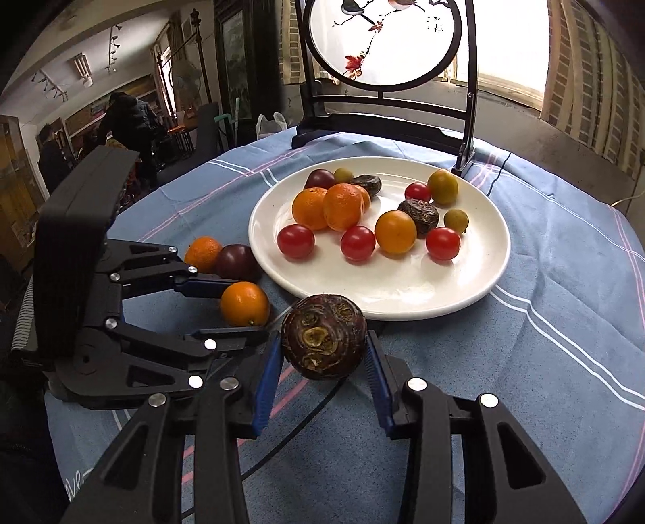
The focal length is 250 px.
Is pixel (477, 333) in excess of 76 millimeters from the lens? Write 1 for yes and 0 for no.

1

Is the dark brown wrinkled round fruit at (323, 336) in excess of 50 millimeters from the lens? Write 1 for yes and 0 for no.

1

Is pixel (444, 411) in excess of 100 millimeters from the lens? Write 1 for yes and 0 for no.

0

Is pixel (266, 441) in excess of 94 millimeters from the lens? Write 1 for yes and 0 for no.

1

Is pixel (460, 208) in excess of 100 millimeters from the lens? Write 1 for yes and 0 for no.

1

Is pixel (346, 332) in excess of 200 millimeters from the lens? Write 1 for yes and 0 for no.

0

